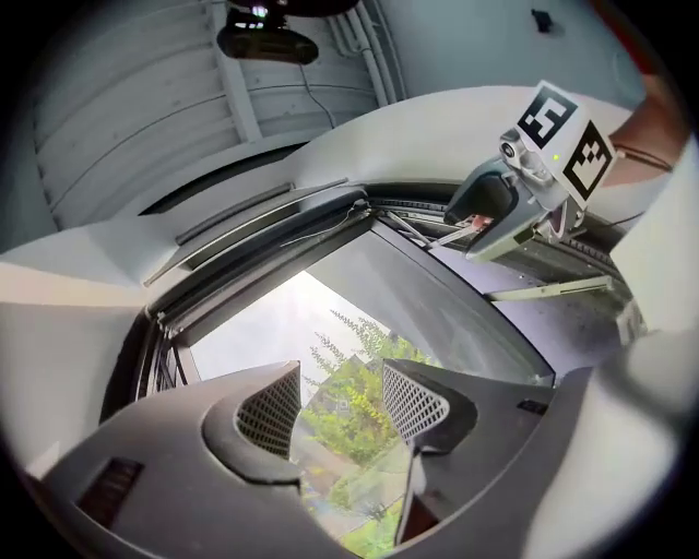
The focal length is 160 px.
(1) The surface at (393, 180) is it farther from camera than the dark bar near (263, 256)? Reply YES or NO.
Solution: YES
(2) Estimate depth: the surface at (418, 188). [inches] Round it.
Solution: 16 in
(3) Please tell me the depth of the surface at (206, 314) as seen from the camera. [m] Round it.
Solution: 0.31 m
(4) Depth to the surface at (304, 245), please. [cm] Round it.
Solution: 42 cm
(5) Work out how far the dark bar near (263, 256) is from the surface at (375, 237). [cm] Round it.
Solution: 36 cm
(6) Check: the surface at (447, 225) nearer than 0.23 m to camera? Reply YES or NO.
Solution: NO
